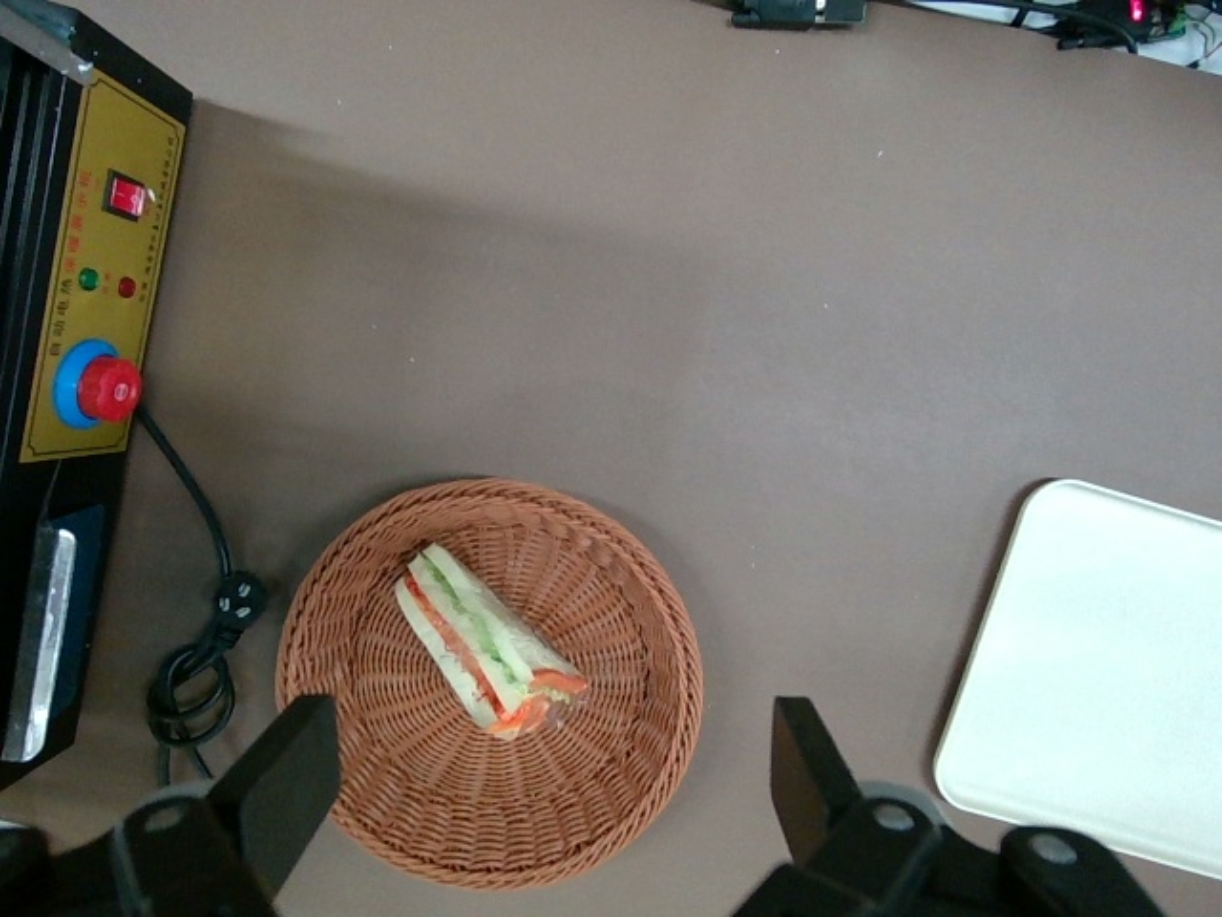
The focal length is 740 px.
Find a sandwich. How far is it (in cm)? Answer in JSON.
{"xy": [487, 640], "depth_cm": 45.8}
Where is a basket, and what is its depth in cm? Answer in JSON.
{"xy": [432, 742], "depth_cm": 55.4}
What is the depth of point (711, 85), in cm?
52.6
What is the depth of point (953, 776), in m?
0.571
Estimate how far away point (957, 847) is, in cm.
10.4
